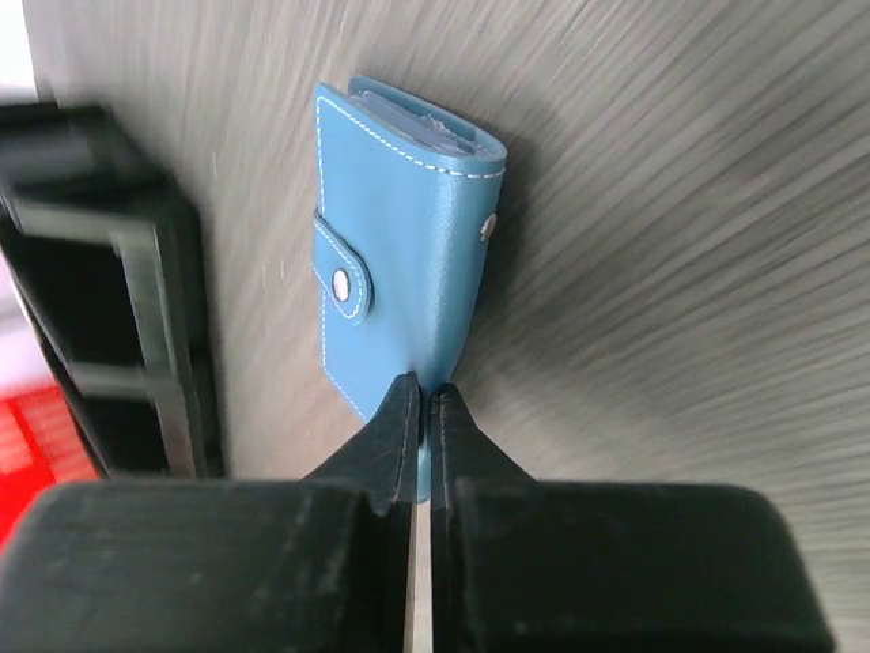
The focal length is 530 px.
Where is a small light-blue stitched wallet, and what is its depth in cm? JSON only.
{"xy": [409, 176], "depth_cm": 11.7}
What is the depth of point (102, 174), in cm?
27.2
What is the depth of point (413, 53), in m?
0.140
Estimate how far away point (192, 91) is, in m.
0.248
